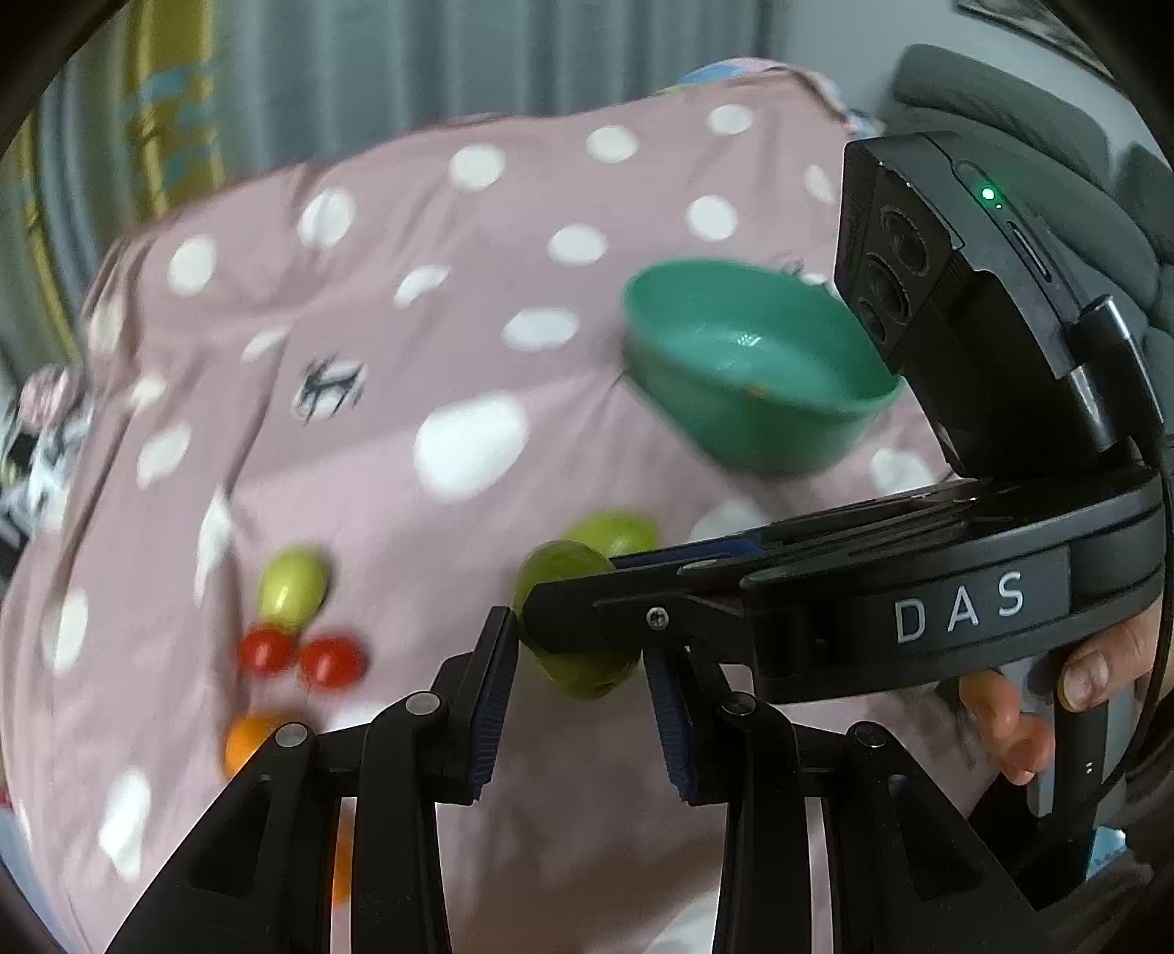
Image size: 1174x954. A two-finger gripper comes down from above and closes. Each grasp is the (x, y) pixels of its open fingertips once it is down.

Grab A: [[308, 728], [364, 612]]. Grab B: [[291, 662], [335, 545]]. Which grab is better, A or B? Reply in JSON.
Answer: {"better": "A", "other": "misses"}

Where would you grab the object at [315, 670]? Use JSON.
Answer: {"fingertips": [[305, 710], [368, 626]]}

